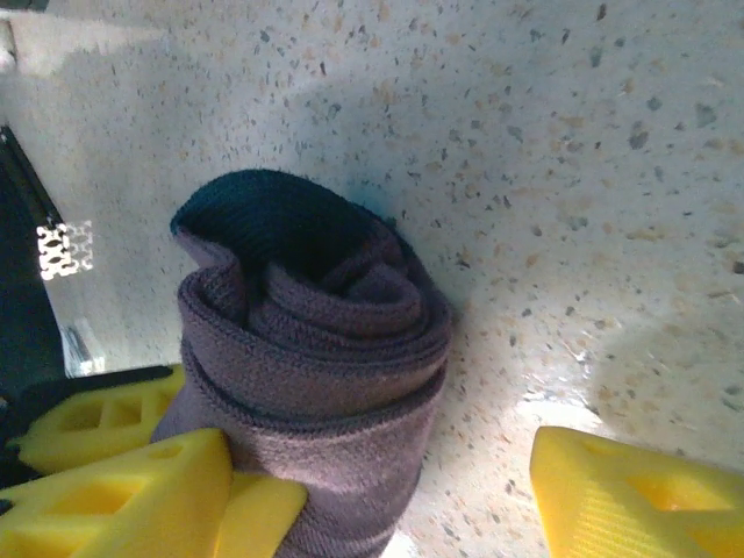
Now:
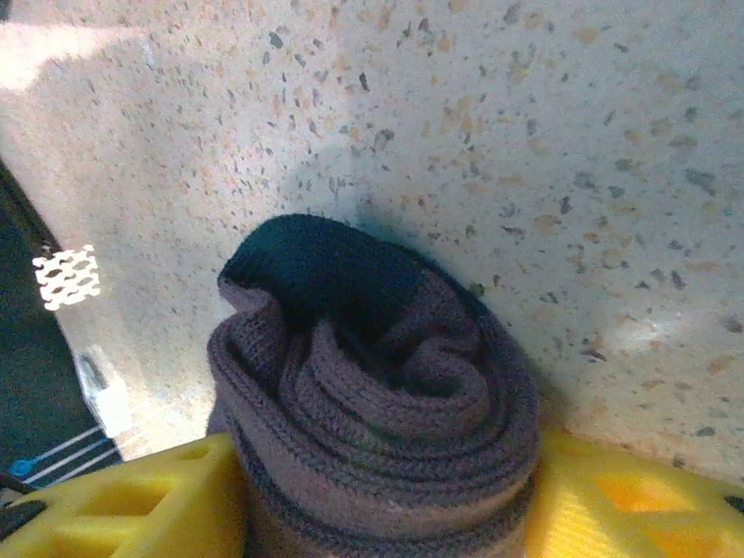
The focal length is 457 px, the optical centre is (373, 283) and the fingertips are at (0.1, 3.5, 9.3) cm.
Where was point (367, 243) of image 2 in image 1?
[311, 189]
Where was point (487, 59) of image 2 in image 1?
[399, 53]
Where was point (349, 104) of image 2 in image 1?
[312, 84]
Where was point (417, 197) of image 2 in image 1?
[354, 153]
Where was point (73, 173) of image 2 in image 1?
[86, 148]
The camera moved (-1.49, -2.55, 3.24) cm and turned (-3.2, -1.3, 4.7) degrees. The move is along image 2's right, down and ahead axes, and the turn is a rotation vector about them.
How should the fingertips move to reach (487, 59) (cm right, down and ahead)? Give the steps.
Same point in image 1: (399, 53)
Lens distortion: small
With the camera's turn undone = (399, 53) rotated by (3.2, 1.3, -4.7) degrees = (390, 18)
Parallax in x = 390 - 487 = -97 px
Pixels from centre = 390 - 373 = 17 px
Depth = (focal length * move right - pixels from centre * move ahead) / parallax = (457 * (-1.49) - 17 * 3.24) / (-97) = (-680.93 - 55.08) / (-97) = -736.01 / (-97) = 7.6 cm
Right of the camera = (x - centre x) * depth / focal length = (487 - 373) * 7.6 / 457 = 1.9 cm
Down from the camera = (y - centre y) * depth / focal length = (59 - 283) * 7.6 / 457 = -3.7 cm
From the fingertips = (right, down, depth) - fingertips = (1.9, -3.7, 7.6) - (0.1, 3.5, 9.3) = (1.8, -7.2, -1.7) cm
Would the fingertips close on that exact spot? no
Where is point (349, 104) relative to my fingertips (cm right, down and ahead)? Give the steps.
Same point in image 1: (312, 84)
Lens distortion: small
With the camera's turn undone = (312, 84) rotated by (3.2, 1.3, -4.7) degrees = (304, 59)
Parallax in x = 304 - 349 = -45 px
Pixels from centre = 304 - 373 = -69 px
Depth = (focal length * move right - pixels from centre * move ahead) / parallax = (457 * (-1.49) - (-69) * 3.24) / (-45) = (-680.93 - (-223.56)) / (-45) = -457.37 / (-45) = 10.2 cm
Right of the camera = (x - centre x) * depth / focal length = (349 - 373) * 10.2 / 457 = -0.5 cm
Down from the camera = (y - centre y) * depth / focal length = (104 - 283) * 10.2 / 457 = -4.0 cm
From the fingertips = (right, down, depth) - fingertips = (-0.5, -4.0, 10.2) - (0.1, 3.5, 9.3) = (-0.6, -7.5, 0.9) cm
Would the fingertips close on that exact spot? no
